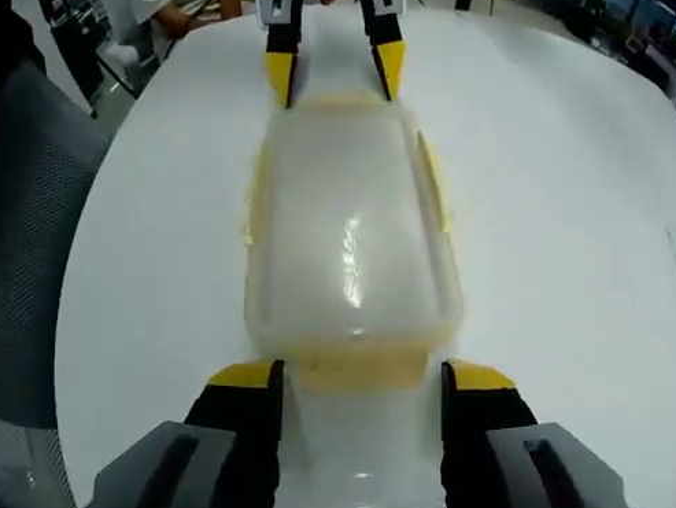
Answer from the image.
- Can you tell how far pixel x=449, y=326 is from the camera (cm)? Reply in plain English.
- Its depth is about 13.9cm.
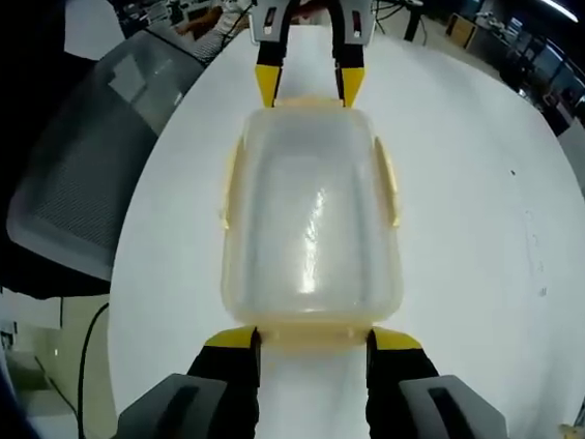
- Can you tell how far pixel x=337, y=420 is from the camera (cm)? Reply in plain English.
- Its depth is about 13.3cm.
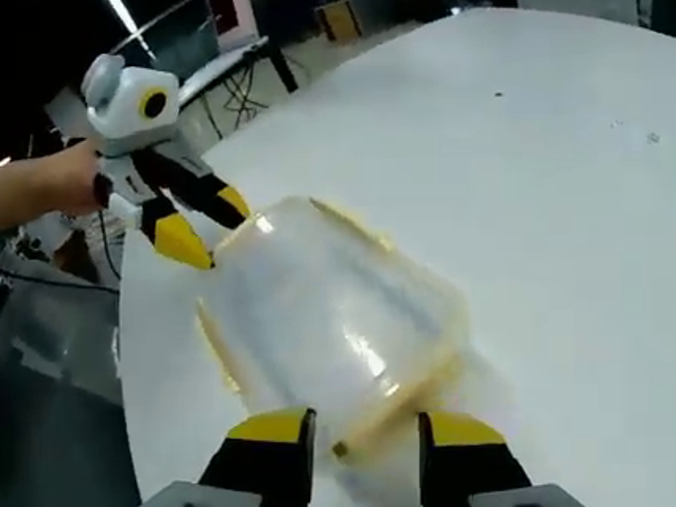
- Can you tell how far pixel x=501, y=206 is from the camera (cm)? Reply in plain English.
- Its depth is about 25.3cm.
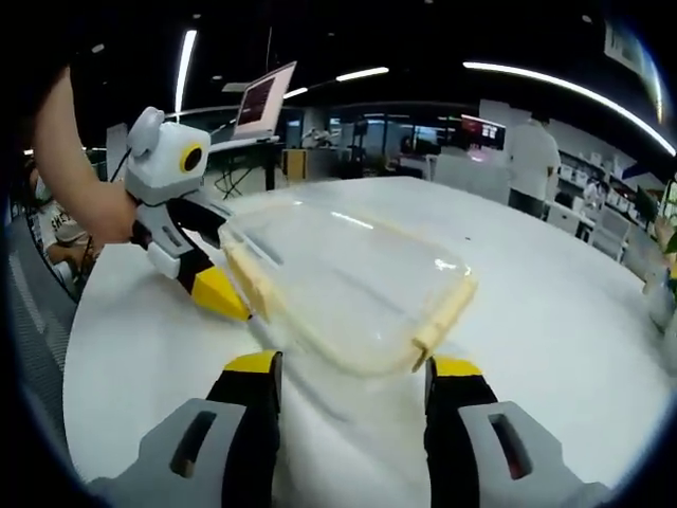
- Can you tell how far pixel x=218, y=109 is from the camera (cm)? Reply in plain English.
- Its depth is about 388.7cm.
